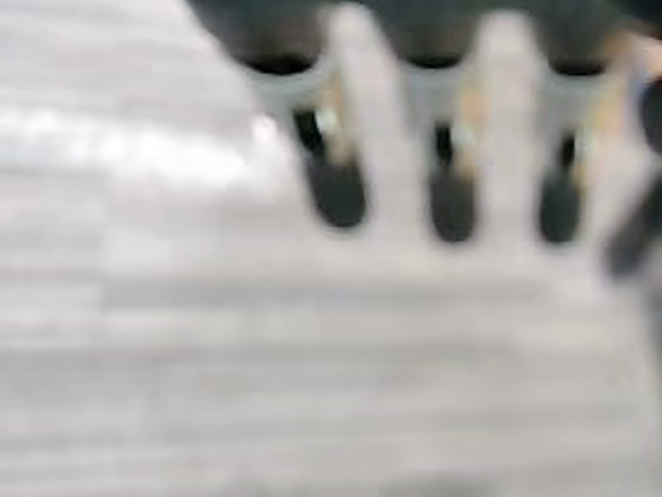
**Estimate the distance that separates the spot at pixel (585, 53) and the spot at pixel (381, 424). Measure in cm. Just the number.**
50.1

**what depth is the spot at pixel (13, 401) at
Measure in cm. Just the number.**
57.4

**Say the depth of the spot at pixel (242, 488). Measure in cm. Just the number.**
55.2

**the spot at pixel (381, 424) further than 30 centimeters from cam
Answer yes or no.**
Yes.

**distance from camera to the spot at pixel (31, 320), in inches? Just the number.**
24.0

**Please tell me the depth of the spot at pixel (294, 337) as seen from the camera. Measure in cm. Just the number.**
62.3

